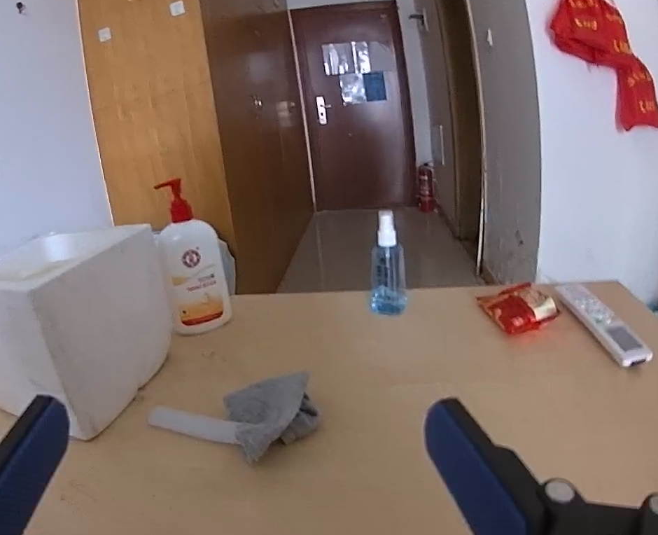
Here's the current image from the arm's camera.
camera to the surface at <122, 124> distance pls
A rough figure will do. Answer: The range from the camera to the surface at <122, 124> is 5 ft.
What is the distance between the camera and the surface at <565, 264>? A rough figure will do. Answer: The distance from the camera to the surface at <565, 264> is 5 ft.
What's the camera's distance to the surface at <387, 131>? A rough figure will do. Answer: The distance between the lens and the surface at <387, 131> is 13 ft.
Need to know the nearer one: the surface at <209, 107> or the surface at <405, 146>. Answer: Measured from the camera, the closer of the surface at <209, 107> and the surface at <405, 146> is the surface at <209, 107>.
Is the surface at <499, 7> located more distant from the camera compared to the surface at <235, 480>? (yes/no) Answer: yes
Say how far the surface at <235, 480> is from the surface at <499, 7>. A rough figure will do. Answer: The actual distance between the surface at <235, 480> and the surface at <499, 7> is close to 7 ft.
